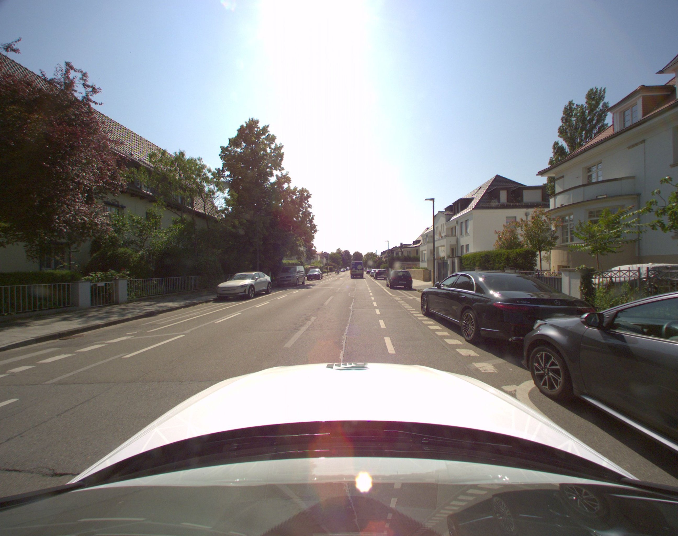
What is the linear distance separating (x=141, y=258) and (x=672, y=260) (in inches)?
1048

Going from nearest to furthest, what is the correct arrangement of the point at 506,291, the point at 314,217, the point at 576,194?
the point at 506,291 < the point at 576,194 < the point at 314,217

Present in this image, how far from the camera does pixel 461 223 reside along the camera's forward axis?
1289 inches

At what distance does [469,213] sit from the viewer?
97.9 feet

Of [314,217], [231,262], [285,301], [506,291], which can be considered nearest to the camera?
[506,291]

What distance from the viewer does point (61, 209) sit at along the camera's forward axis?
7.67 meters

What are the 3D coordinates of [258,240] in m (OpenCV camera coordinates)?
(-8.36, -2.51, 24.97)

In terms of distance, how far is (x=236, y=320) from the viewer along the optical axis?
25.2ft

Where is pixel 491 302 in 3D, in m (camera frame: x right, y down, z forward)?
(2.75, 0.67, 4.75)

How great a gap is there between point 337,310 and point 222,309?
4595 mm

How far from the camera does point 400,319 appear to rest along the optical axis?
7.37 meters

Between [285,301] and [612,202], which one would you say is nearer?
[285,301]

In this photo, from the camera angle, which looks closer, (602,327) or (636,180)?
(602,327)

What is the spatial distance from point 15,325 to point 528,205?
1506 inches

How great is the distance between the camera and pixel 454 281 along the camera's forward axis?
6.53 m

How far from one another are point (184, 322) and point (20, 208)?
5.59 m

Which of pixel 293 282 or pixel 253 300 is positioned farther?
pixel 293 282

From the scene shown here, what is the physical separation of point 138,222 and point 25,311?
28.9 ft

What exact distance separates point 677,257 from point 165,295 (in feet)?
82.1

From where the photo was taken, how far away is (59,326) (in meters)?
7.06

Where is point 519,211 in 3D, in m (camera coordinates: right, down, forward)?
(19.88, -6.08, 28.67)

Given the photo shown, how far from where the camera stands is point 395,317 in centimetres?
772

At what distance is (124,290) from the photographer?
11741 millimetres
